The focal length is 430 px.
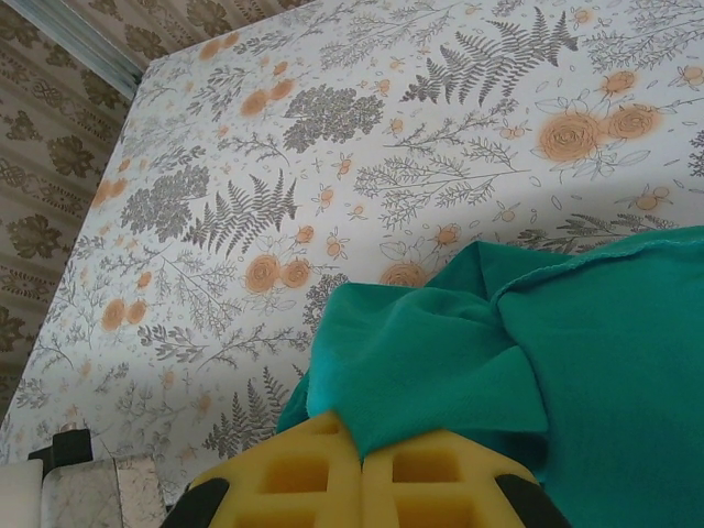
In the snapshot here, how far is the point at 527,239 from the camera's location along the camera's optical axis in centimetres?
31.4

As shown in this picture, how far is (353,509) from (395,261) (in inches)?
11.94

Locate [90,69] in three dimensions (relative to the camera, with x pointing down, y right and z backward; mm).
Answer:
(-323, -441, -708)

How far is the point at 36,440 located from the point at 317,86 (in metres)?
0.512

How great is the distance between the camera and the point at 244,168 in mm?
491

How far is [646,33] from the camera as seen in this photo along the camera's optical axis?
0.331 m

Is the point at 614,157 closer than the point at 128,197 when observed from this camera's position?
Yes

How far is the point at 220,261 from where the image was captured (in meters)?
0.452

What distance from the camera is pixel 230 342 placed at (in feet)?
1.328

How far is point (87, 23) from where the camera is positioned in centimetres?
66.9

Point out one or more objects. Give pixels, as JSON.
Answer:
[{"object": "t-shirt", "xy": [440, 363]}]

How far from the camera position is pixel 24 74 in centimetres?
62.4

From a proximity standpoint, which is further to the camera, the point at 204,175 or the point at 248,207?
the point at 204,175

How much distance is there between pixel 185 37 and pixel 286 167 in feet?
1.271

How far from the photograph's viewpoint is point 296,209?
0.430m

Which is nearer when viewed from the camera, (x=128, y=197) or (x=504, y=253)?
(x=504, y=253)

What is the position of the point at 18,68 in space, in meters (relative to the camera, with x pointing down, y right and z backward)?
(-0.283, -0.489, -0.617)

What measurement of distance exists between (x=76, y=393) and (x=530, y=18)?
0.608m
